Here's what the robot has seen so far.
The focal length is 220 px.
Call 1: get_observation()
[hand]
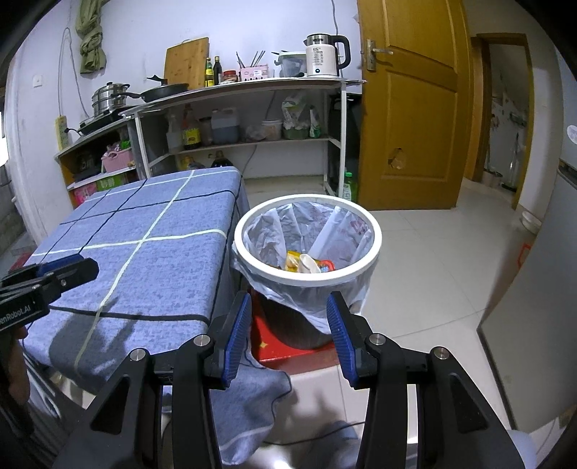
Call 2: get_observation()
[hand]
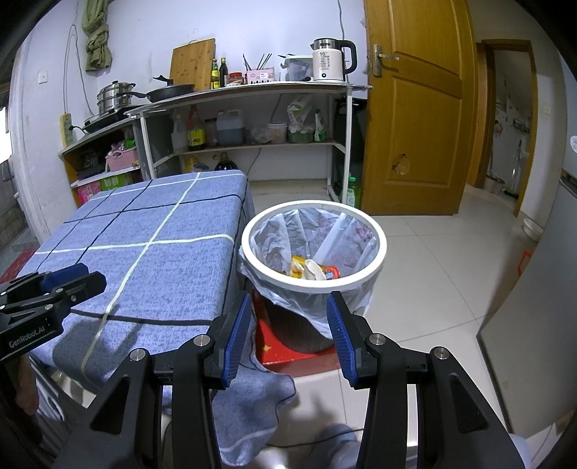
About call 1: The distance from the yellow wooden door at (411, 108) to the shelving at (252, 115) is 94.5 cm.
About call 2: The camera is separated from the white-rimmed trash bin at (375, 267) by 29.6 cm.
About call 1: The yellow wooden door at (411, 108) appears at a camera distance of 89.0 cm.
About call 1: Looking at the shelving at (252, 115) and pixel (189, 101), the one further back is the shelving at (252, 115).
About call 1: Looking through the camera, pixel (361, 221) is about 39.4 cm away.
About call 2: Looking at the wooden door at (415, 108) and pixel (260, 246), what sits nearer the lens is pixel (260, 246).
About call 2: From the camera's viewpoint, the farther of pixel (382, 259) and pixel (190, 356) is pixel (382, 259).
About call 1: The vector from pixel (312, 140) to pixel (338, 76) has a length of 44.0 cm.
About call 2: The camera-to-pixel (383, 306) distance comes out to 71.3 cm.
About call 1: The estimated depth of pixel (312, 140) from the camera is 116.7 cm.
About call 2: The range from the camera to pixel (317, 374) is 53.5 cm.
